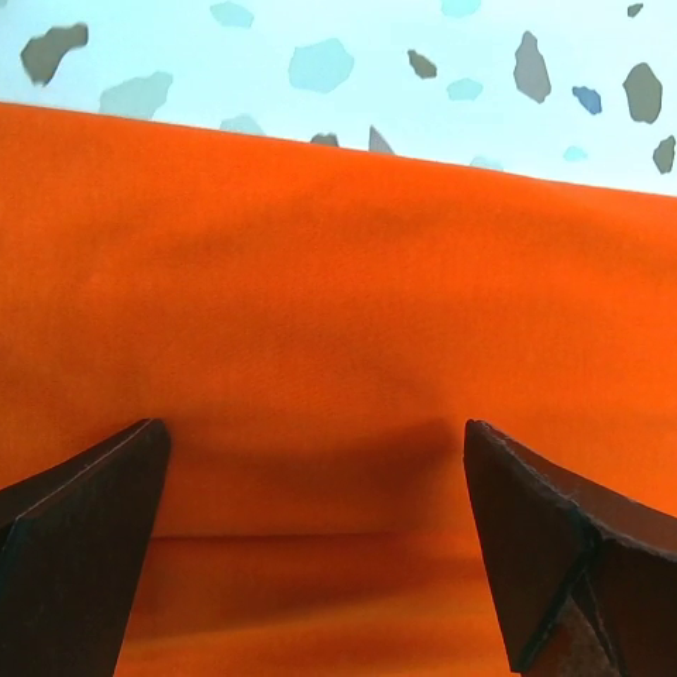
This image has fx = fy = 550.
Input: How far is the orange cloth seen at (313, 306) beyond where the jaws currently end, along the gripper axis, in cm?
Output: 3.1cm.
